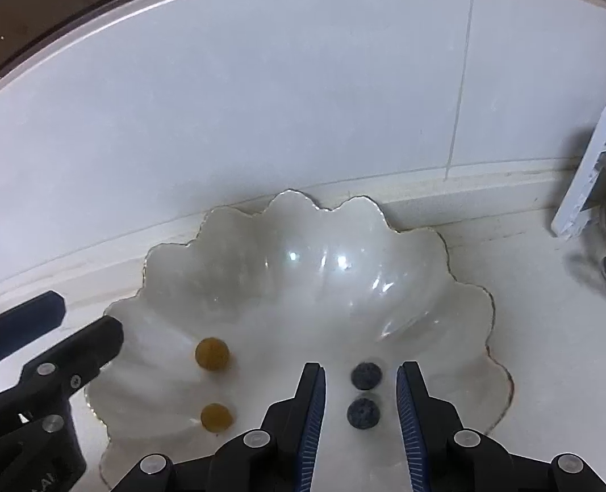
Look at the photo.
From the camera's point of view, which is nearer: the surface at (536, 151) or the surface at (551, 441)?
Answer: the surface at (551, 441)
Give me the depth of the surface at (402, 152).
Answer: 0.289m
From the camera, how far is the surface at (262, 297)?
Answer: 0.300m
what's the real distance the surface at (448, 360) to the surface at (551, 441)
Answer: 0.116m
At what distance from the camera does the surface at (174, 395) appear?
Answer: 0.249m
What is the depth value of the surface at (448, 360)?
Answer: 0.211m
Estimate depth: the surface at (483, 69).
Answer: 0.228m
